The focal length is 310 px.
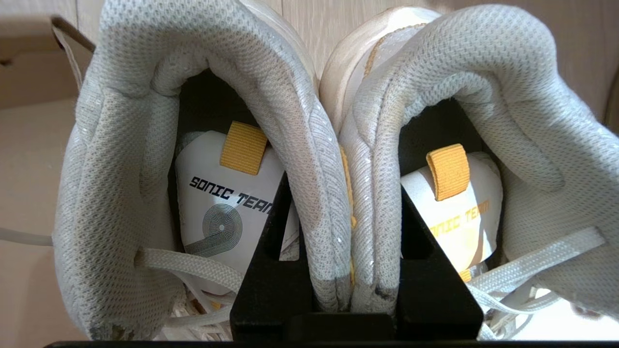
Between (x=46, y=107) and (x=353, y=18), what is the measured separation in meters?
0.335

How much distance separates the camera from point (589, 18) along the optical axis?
1.332 ft

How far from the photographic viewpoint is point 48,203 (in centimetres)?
30.8

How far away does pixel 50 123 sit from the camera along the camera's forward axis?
0.308 meters

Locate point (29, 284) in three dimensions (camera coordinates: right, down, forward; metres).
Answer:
(-0.277, 0.109, 0.304)

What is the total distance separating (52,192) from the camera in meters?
0.307

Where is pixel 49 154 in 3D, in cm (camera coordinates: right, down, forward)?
(-26.1, -2.0, 30.8)

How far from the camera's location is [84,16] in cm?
31.7

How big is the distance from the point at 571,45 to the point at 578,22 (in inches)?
1.33

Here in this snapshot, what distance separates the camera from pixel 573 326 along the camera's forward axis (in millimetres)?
385

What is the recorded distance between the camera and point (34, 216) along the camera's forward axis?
1.003ft

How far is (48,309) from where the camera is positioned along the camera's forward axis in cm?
30.6

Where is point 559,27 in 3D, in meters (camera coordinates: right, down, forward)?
(0.319, -0.189, 0.395)

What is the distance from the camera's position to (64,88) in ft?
0.960
